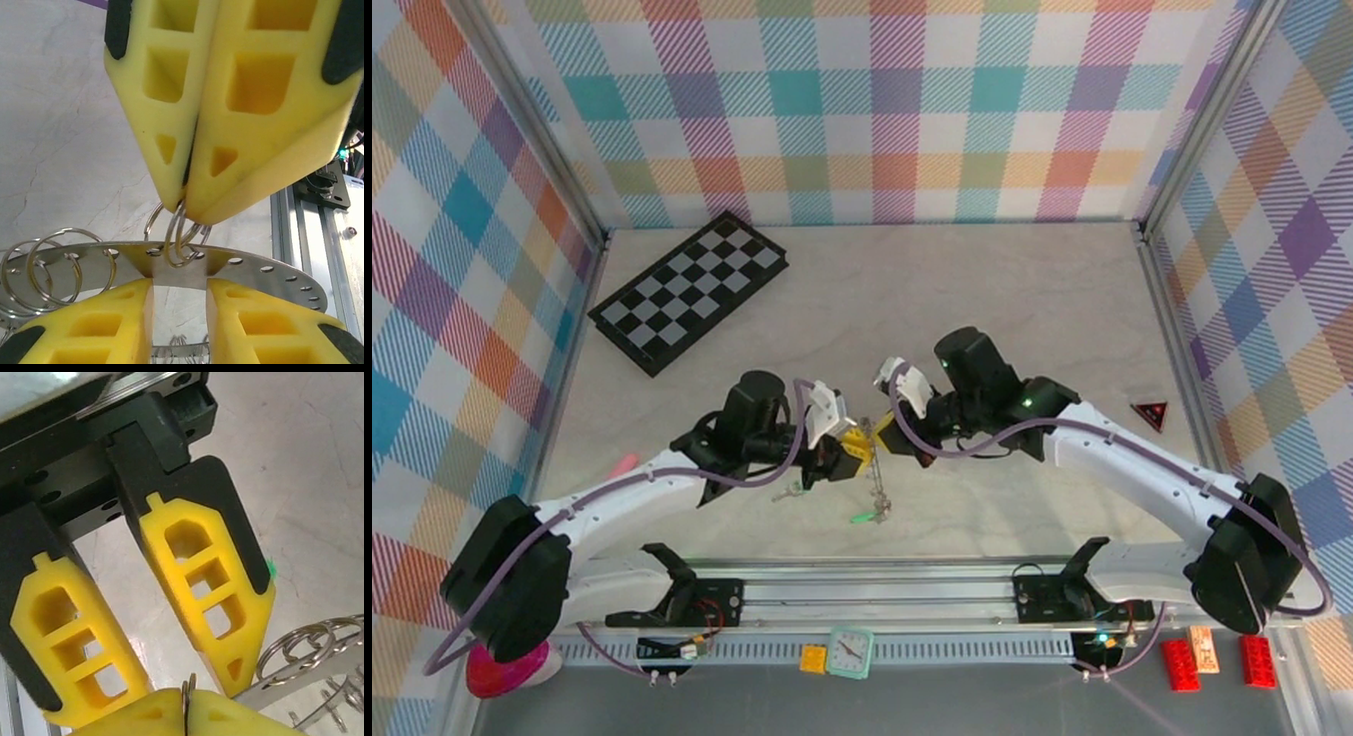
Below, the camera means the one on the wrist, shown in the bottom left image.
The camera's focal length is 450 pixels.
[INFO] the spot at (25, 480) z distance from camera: 11.1 cm
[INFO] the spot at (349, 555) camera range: 28.1 cm
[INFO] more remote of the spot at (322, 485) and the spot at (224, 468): the spot at (322, 485)
